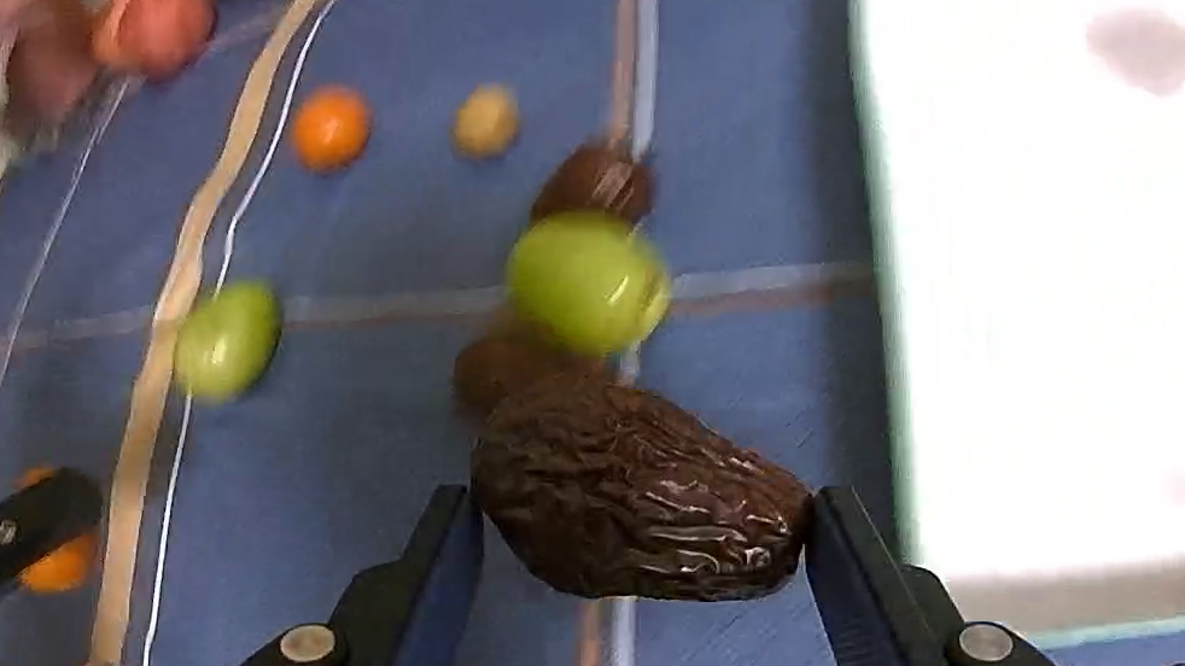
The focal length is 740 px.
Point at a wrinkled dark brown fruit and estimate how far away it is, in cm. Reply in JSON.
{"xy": [596, 482], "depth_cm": 11.0}
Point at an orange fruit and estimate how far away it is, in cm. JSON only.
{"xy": [336, 122], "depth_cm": 30.0}
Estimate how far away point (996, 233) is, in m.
0.207
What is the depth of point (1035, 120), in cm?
22.0
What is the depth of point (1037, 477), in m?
0.174
